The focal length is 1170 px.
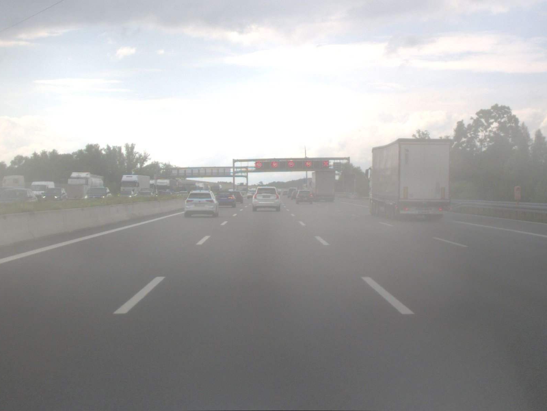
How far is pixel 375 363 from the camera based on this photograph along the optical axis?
1018 centimetres

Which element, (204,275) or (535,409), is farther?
(204,275)

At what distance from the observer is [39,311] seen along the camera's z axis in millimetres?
14437

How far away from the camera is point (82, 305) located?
1517 cm

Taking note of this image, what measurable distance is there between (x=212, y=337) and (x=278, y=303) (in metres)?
3.50

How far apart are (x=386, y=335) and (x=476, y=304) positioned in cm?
366

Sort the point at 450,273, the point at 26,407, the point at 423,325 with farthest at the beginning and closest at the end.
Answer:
the point at 450,273 → the point at 423,325 → the point at 26,407

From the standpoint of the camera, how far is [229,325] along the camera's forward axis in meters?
12.8

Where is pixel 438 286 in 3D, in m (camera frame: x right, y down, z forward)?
(2.57, 1.25, 18.22)

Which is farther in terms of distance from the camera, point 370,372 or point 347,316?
point 347,316

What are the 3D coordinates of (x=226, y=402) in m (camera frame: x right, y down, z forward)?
(-0.33, 1.39, 8.32)

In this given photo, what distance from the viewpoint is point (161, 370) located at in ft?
31.9

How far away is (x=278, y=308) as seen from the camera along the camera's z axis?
14854 mm

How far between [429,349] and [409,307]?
3.83 metres

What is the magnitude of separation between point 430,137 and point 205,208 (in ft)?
41.6

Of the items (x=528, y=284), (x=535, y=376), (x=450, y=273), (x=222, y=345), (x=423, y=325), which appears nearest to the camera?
(x=535, y=376)

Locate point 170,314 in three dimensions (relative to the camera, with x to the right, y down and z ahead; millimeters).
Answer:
(-1253, 1309, 14222)

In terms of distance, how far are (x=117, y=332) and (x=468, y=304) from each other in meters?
5.40

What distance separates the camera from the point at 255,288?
17.8 metres

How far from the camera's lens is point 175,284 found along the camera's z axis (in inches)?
739

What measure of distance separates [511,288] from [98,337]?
8464 mm

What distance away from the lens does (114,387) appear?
8.96 meters
